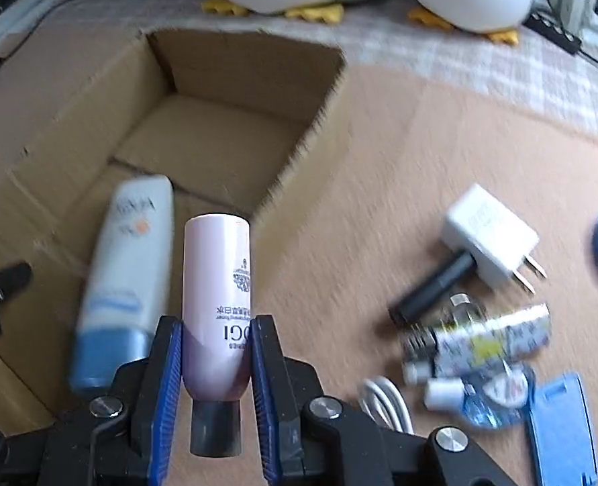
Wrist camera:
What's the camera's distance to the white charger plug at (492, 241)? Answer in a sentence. I'd estimate 197 mm.
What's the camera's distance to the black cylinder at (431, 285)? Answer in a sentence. I'd estimate 199 mm.
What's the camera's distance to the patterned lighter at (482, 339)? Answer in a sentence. I'd estimate 182 mm.
